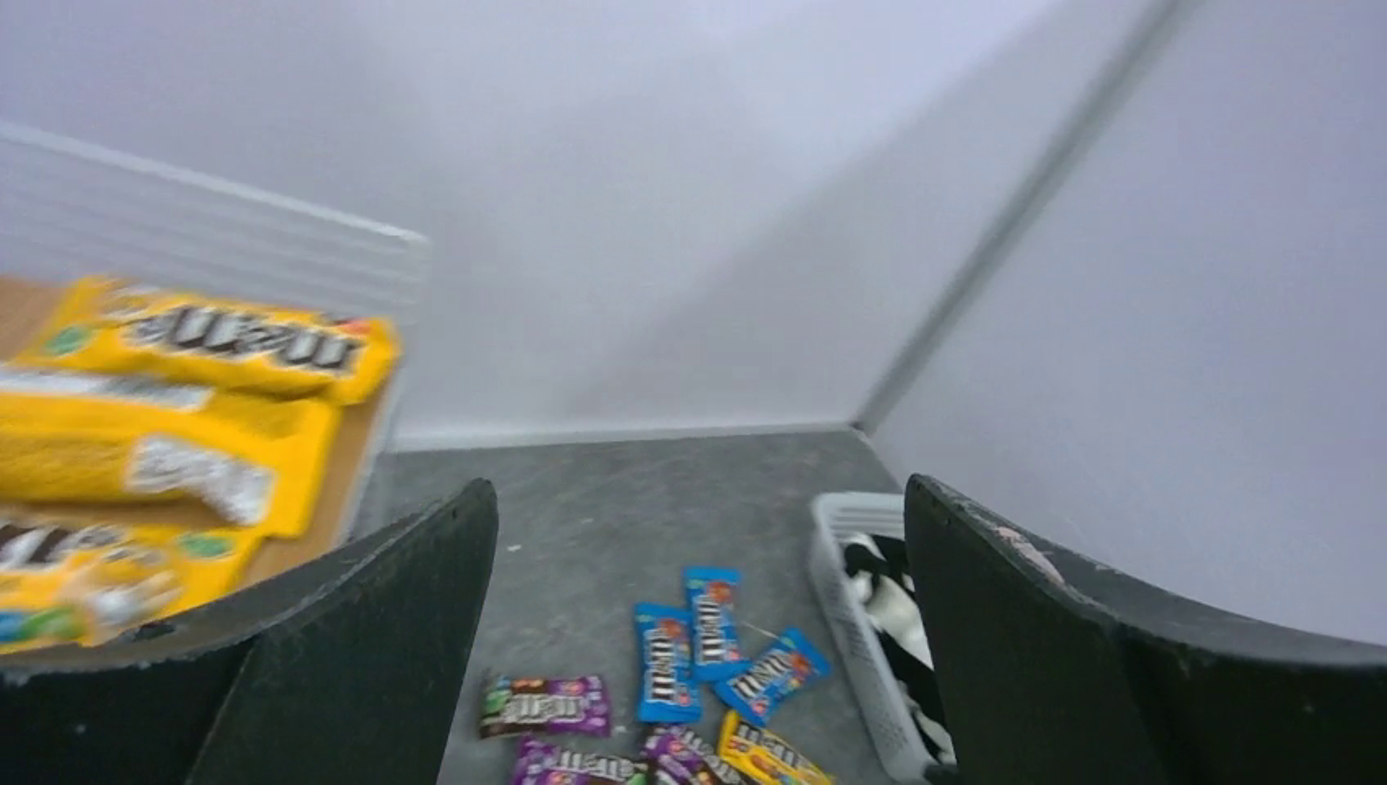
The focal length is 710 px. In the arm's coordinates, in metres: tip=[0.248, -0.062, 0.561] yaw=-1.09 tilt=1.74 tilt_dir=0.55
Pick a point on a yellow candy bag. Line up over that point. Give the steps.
Yellow candy bag: at (128, 327)
Spot straight below the gripper: below the image
Gap right in the image ≈ -0.194 m
Gap up in the image ≈ 0.129 m
Image right, in the arm's axes = (cos(yaw), sin(yaw)) = (cos(-1.09), sin(-1.09)) = (0.462, -0.887)
Image up, in the arm's axes = (-sin(yaw), cos(yaw)) = (0.887, 0.462)
Move = gap right * image right + gap up * image up = -0.194 * (0.462, -0.887) + 0.129 * (0.887, 0.462) = (0.025, 0.232) m
New position = tip + move = (0.248, -0.062) + (0.025, 0.232) = (0.273, 0.170) m
Distance to move = sqrt(0.025^2 + 0.232^2) = 0.233 m
Lined up to begin with (within 0.02 m)? 0.233 >= 0.02, so no
